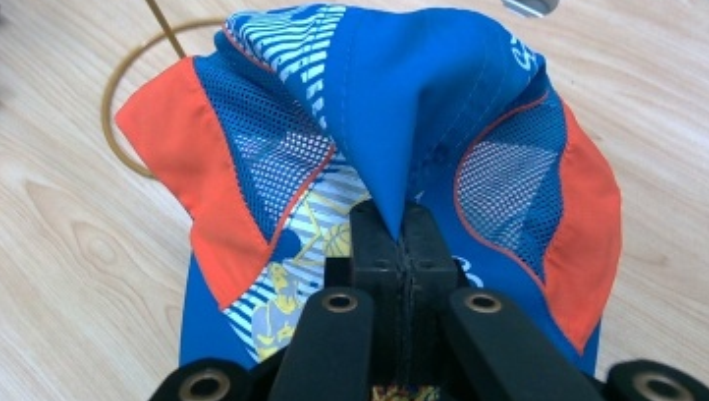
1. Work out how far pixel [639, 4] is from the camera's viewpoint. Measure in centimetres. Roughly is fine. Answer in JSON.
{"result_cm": 36}
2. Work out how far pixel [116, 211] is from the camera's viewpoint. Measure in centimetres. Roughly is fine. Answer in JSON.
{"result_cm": 30}
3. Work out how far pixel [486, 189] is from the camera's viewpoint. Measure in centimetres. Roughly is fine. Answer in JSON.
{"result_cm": 13}
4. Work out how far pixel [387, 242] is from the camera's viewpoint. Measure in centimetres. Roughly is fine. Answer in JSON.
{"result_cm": 9}
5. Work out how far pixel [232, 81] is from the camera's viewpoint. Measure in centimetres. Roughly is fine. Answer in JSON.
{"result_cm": 15}
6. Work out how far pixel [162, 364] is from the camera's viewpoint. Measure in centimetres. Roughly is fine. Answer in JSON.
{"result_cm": 26}
